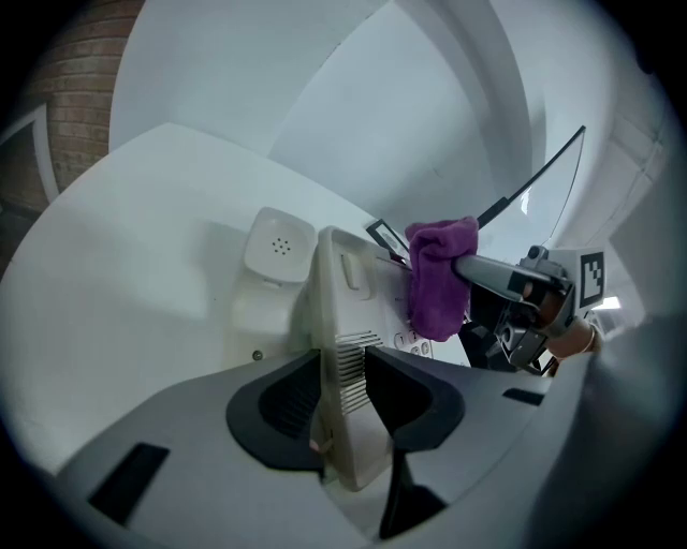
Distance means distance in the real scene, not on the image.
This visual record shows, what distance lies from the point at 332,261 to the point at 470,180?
954mm

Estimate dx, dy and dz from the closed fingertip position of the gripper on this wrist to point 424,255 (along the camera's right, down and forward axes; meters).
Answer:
(0.074, -0.070, 0.042)

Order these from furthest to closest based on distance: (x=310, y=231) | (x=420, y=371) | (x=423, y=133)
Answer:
(x=423, y=133)
(x=310, y=231)
(x=420, y=371)

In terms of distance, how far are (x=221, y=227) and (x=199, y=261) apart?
0.048m

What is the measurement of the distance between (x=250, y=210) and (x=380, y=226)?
355 mm

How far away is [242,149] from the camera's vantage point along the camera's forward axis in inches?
9.64

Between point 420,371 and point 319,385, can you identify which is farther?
point 319,385

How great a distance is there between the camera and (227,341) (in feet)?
0.325

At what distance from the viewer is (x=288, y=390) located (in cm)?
6.3

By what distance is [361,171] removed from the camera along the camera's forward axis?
53.7 centimetres

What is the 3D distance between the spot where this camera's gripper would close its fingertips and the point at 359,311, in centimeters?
2.5

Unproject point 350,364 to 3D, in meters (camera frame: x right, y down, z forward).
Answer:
(0.006, 0.063, 0.101)

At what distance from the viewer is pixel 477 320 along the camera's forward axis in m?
0.167

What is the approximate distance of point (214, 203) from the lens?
0.149 m

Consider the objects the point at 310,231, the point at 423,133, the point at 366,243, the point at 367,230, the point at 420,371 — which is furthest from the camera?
the point at 423,133

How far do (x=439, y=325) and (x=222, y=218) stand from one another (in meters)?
0.262

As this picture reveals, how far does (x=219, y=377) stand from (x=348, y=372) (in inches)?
2.94

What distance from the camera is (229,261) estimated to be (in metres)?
0.132

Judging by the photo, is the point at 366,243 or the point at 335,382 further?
the point at 366,243

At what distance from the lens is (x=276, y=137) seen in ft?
0.848

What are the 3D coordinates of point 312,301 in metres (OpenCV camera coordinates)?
(-0.021, 0.021, 0.112)

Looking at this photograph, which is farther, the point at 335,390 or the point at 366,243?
the point at 366,243

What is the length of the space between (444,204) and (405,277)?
81.8cm

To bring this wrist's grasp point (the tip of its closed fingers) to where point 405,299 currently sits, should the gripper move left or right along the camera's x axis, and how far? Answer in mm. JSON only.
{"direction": "right", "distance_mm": 61}

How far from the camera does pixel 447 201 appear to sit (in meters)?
0.728

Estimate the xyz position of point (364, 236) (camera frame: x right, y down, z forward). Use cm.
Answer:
(4.9, -7.9, 35.5)

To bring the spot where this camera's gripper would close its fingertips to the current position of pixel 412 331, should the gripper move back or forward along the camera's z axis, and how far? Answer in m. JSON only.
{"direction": "forward", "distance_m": 0.050}
